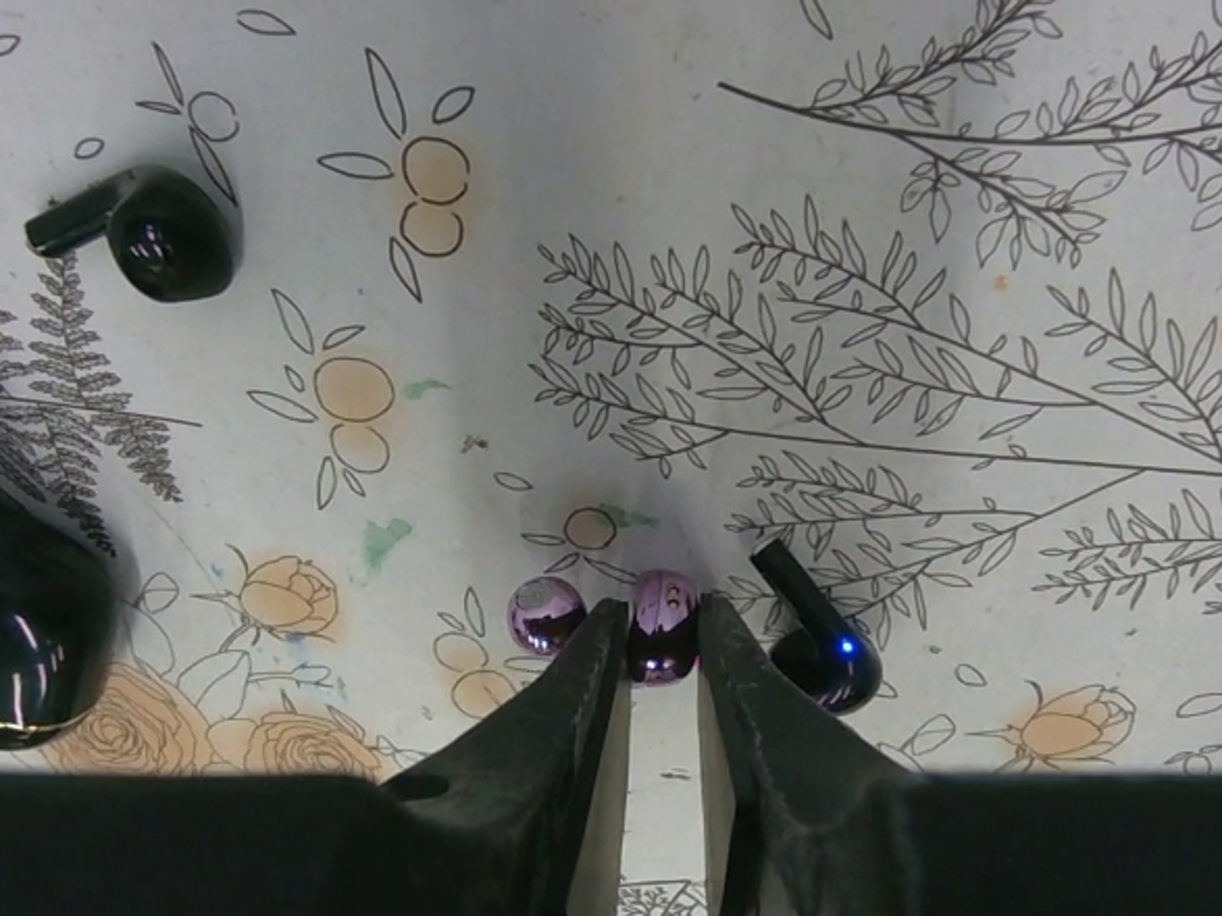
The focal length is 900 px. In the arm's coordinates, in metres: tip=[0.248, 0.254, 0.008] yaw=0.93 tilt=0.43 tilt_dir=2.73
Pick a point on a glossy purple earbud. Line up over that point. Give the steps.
Glossy purple earbud: at (663, 621)
Spot straight below the gripper: (666, 605)
Gap right in the image ~ 0.002 m
Gap up in the image ~ 0.006 m
Image right, in the arm's axes = (cos(yaw), sin(yaw)) = (cos(0.93), sin(0.93)) = (0.598, 0.802)
Image up, in the arm's axes = (-sin(yaw), cos(yaw)) = (-0.802, 0.598)
Move = gap right * image right + gap up * image up = 0.002 * (0.598, 0.802) + 0.006 * (-0.802, 0.598) = (-0.004, 0.005) m
Target = tip + move = (0.248, 0.254) + (-0.004, 0.005) = (0.244, 0.259) m
Distance to move = sqrt((-0.004)**2 + 0.005**2) = 0.006 m
Lined up already (within 0.02 m)? 0.006 < 0.02, so yes
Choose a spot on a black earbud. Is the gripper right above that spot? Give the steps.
Black earbud: at (812, 642)
Spot straight below the gripper: (666, 605)
Gap right in the image ~ 0.025 m
Gap up in the image ~ 0.000 m
Image right, in the arm's axes = (cos(yaw), sin(yaw)) = (cos(0.93), sin(0.93)) = (0.598, 0.802)
Image up, in the arm's axes = (-sin(yaw), cos(yaw)) = (-0.802, 0.598)
Move = gap right * image right + gap up * image up = 0.025 * (0.598, 0.802) + 0.000 * (-0.802, 0.598) = (0.015, 0.020) m
Target = tip + move = (0.248, 0.254) + (0.015, 0.020) = (0.263, 0.274) m
Distance to move = sqrt(0.015**2 + 0.020**2) = 0.025 m
Lined up (within 0.02 m)? 0.025 >= 0.02, so no
